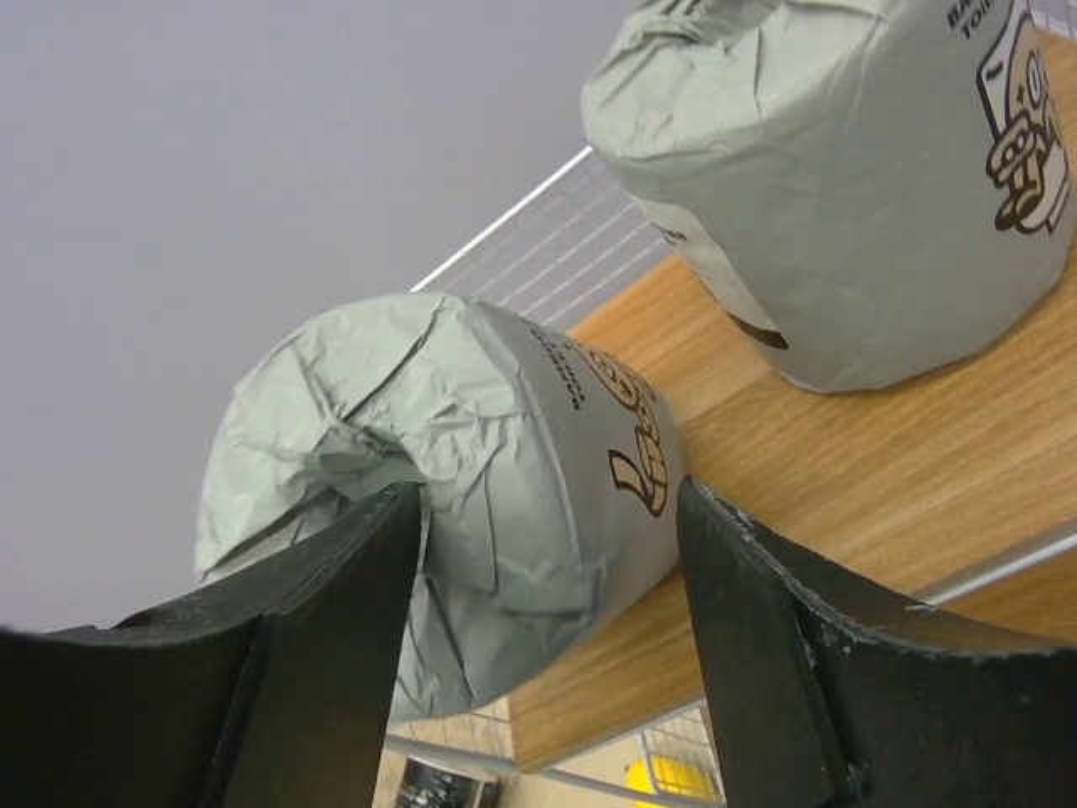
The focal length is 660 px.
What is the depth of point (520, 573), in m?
0.14
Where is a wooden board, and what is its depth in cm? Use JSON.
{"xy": [914, 480], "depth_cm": 19.5}
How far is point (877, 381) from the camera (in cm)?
20.9
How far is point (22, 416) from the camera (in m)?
0.45
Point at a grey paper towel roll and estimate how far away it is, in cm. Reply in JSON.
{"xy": [544, 450], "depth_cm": 13.7}
